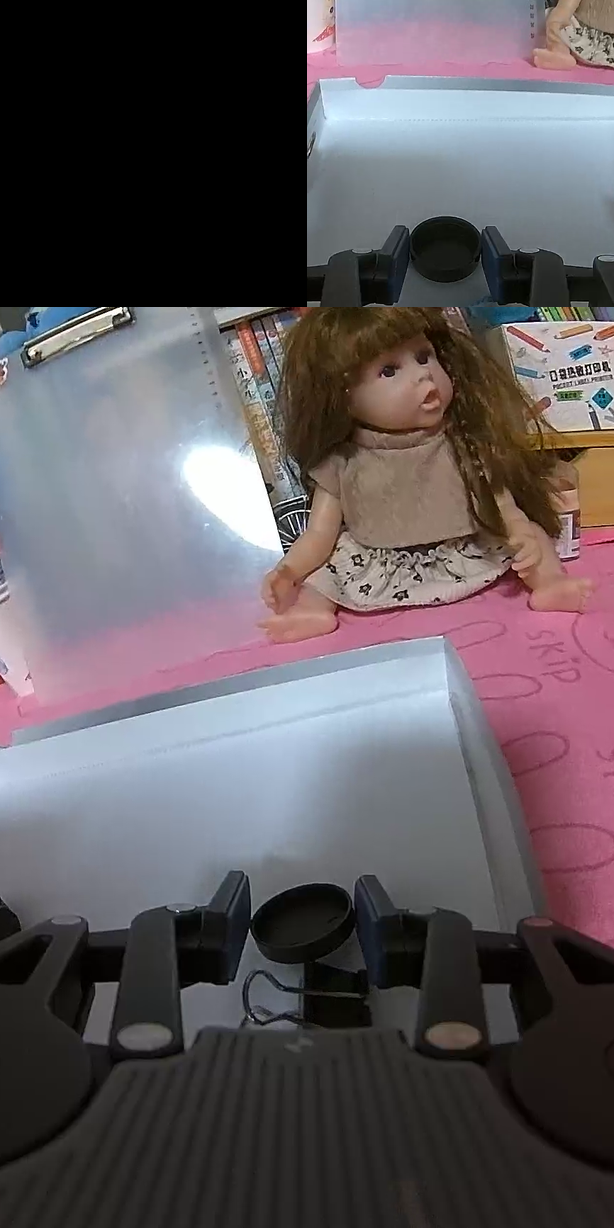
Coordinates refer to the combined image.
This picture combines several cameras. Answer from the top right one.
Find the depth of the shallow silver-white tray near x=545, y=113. approximately 0.269 metres
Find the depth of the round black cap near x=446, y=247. approximately 0.168 metres
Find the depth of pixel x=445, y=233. approximately 0.172 metres
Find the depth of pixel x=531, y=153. approximately 0.240 metres
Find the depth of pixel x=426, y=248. approximately 0.167 metres
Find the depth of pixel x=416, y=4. approximately 0.341 metres
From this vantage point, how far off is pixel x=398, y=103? approximately 0.250 metres
